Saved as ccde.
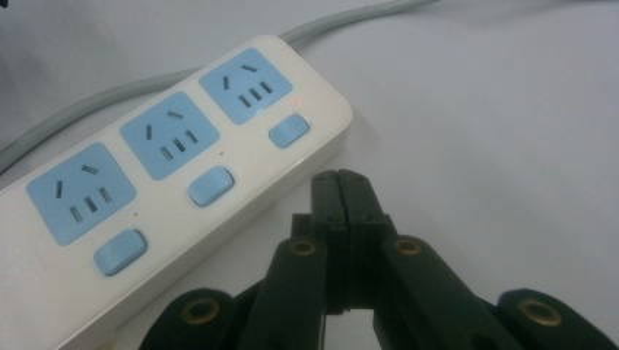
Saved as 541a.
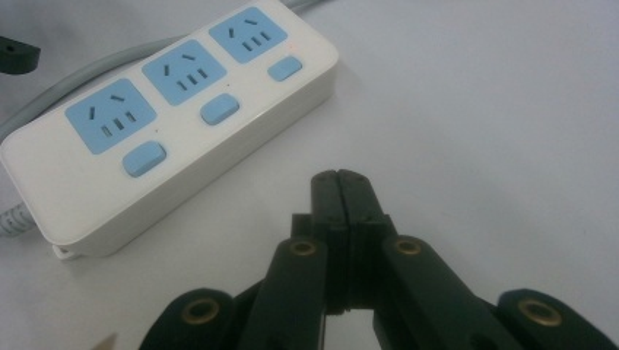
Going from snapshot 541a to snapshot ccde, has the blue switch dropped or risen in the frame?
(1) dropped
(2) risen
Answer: 1
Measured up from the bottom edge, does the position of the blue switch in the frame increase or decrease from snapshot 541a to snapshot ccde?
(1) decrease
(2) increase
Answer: 1
